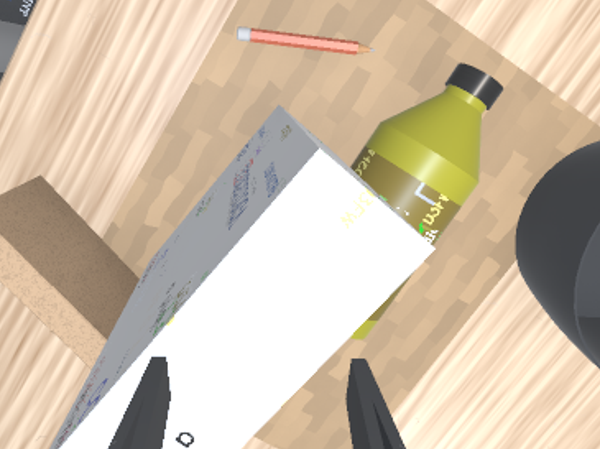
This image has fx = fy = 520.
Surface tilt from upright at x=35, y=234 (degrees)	0
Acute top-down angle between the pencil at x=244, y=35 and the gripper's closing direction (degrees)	6
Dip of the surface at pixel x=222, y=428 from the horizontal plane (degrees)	0
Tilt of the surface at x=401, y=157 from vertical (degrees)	52
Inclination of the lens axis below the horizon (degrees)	73
